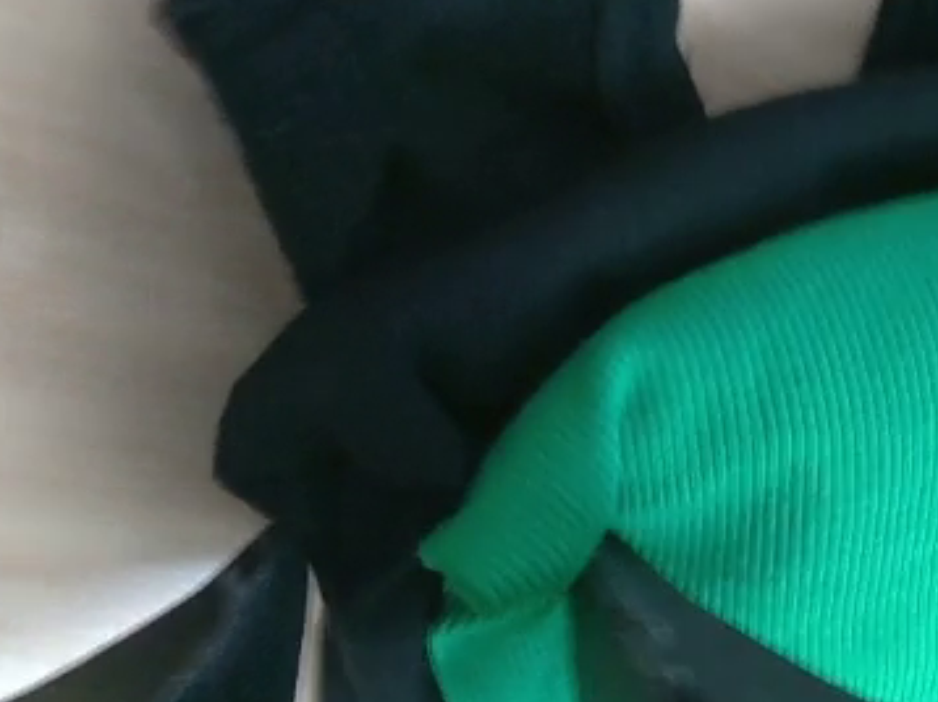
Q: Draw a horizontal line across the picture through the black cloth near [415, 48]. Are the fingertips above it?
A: no
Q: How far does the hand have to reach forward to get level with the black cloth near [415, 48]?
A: 1.9 cm
